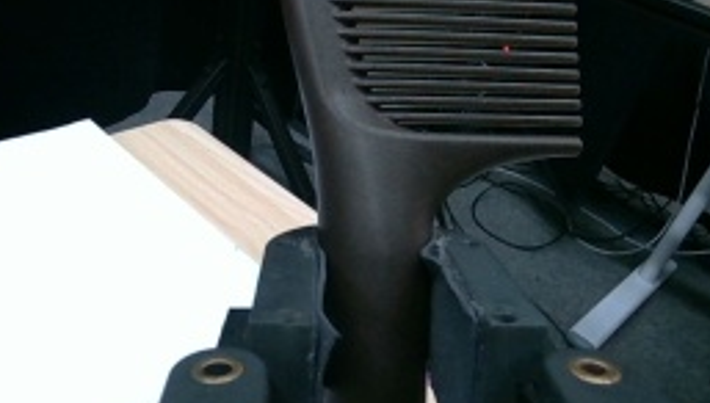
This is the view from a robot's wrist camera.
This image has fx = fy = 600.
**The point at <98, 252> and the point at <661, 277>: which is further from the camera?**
The point at <661, 277>.

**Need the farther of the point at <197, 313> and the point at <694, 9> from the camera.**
The point at <694, 9>.

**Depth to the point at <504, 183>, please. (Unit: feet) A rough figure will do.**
6ft.

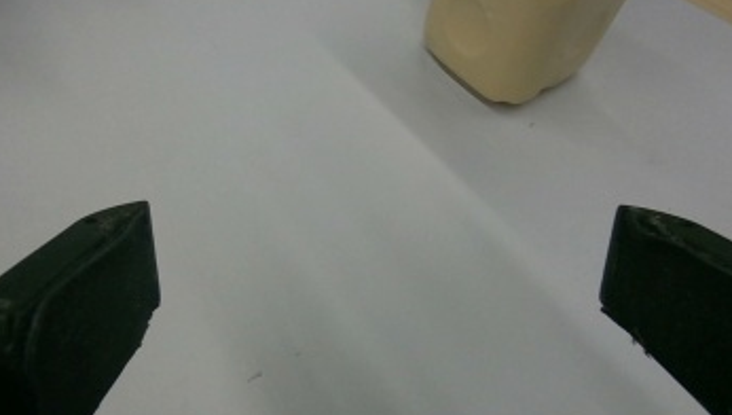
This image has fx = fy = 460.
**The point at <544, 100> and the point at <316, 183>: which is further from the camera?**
The point at <544, 100>.

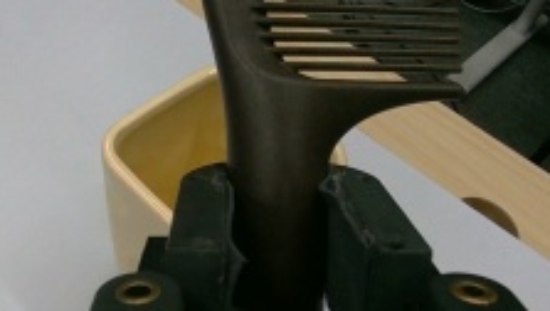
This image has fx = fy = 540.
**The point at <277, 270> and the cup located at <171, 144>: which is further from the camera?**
The cup located at <171, 144>.

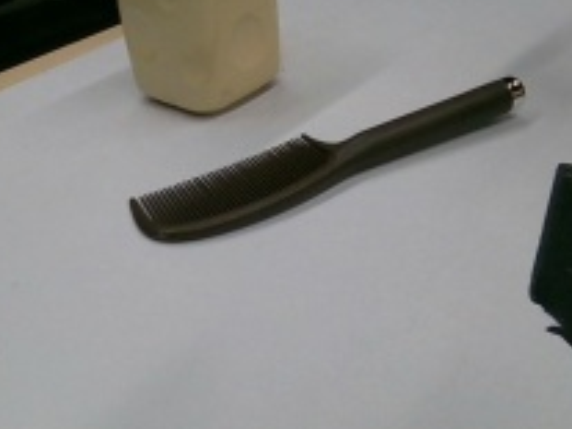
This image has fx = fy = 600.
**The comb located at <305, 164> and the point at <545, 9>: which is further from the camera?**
The point at <545, 9>.

